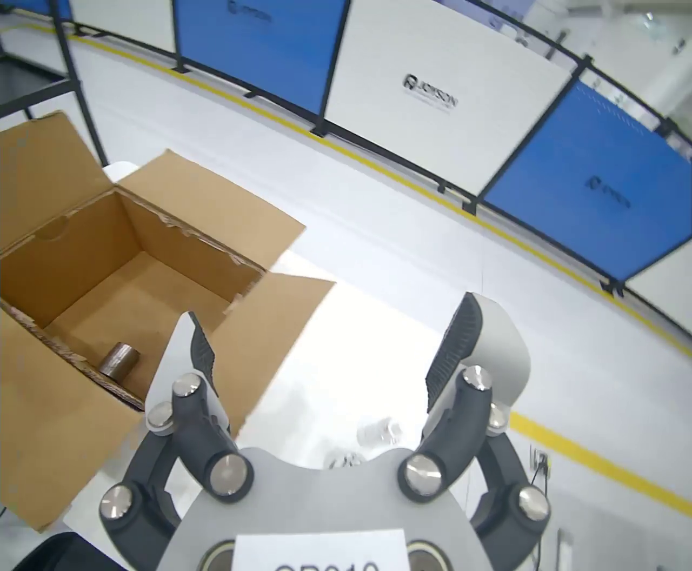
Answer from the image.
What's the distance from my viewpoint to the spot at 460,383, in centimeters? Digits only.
7.7

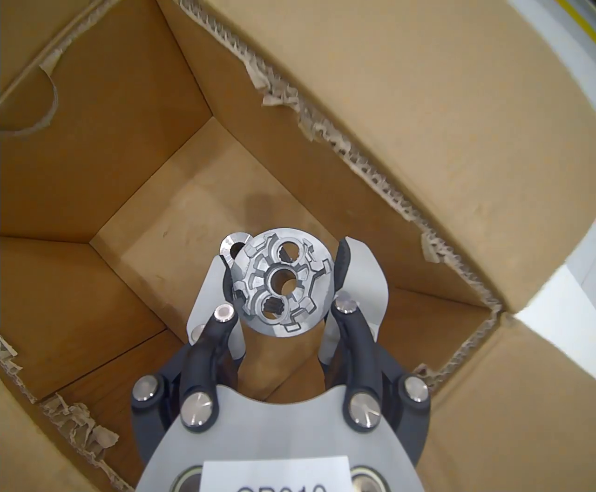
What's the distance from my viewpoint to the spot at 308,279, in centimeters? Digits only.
10.3

